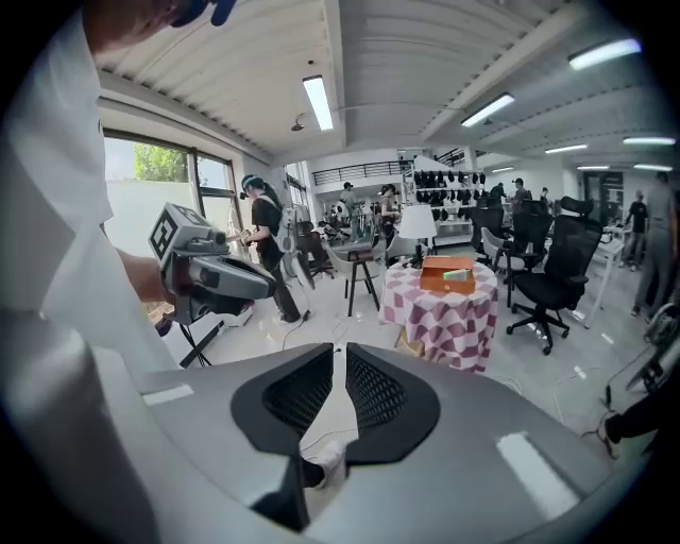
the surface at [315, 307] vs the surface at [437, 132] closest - the surface at [315, 307]
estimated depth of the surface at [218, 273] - 0.17 m
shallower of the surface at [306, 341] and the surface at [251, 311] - the surface at [306, 341]
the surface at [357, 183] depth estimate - 4.25 m
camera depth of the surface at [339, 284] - 2.56 m
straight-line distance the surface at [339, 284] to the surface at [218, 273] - 2.41 m
